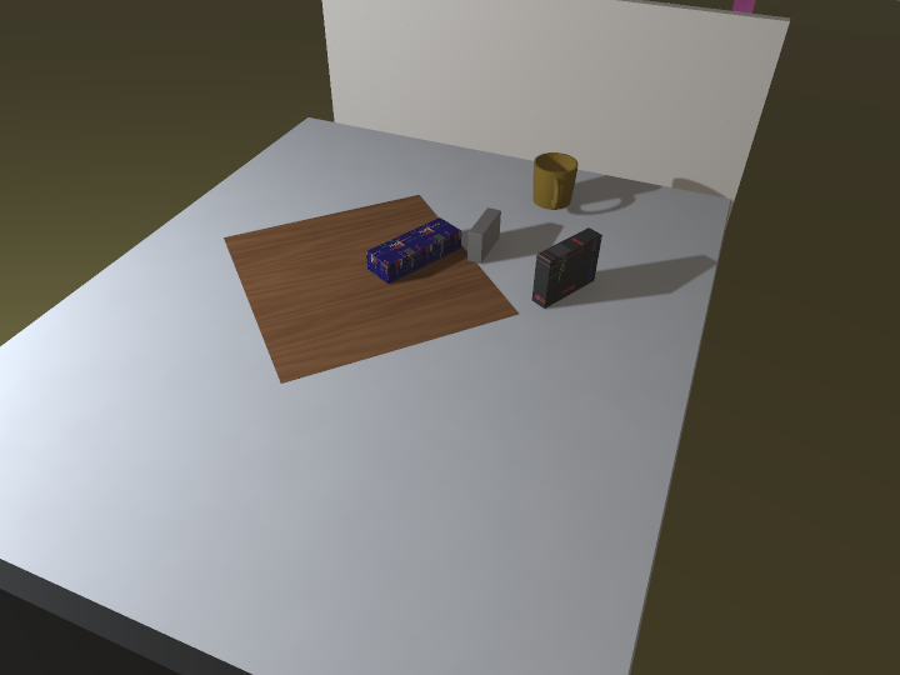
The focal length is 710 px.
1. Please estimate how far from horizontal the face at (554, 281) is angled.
90 deg
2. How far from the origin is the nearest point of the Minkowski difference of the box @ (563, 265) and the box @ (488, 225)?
11 cm
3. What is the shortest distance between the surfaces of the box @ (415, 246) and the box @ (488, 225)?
2 cm
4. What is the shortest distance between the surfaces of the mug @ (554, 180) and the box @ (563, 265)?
15 cm
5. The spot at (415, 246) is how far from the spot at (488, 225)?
12 cm
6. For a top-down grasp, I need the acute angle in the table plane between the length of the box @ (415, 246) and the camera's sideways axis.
42 deg
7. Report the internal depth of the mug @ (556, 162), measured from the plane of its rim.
6 cm
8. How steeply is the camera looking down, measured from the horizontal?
41 deg
